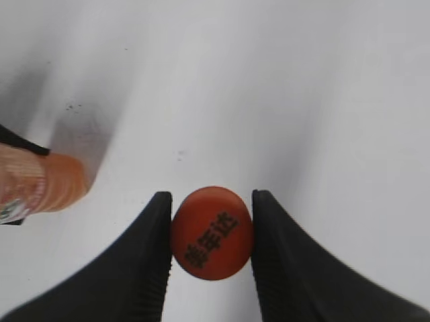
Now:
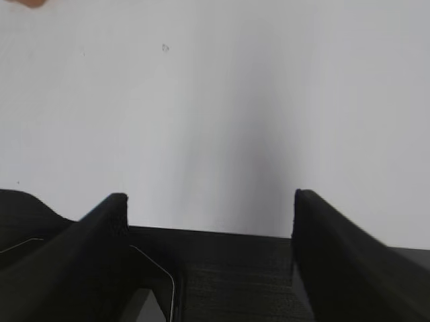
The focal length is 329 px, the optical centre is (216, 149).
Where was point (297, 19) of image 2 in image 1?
[301, 215]
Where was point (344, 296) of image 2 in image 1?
on the gripper
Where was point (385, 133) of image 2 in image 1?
out of view
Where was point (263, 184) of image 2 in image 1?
out of view
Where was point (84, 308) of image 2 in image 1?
on the gripper
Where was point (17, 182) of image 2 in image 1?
out of view
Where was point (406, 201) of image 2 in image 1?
out of view
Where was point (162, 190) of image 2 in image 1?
out of view
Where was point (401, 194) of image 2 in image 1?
out of view
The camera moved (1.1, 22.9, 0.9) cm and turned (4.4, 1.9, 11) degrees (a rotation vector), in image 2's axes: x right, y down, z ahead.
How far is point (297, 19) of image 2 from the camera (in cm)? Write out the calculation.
Same point in image 1: (301, 215)
Lens distortion: small
Corrected for the turn = (301, 215) rotated by (-4.4, -1.9, -11) degrees = (304, 224)
Disparity in y = 224 - 19 = 205 px
Pixels from centre = 224 - 149 = 75 px
Depth = (focal length * move down - pixels from centre * move ahead) / disparity = (329 * 22.9 - 75 * 0.9) / 205 = (7534.1 - 67.5) / 205 = 7466.6 / 205 = 36.4 cm
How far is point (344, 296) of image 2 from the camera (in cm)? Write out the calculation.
Same point in image 1: it moves with the camera, so can't triangulate
Estimated depth: about 8.1 cm
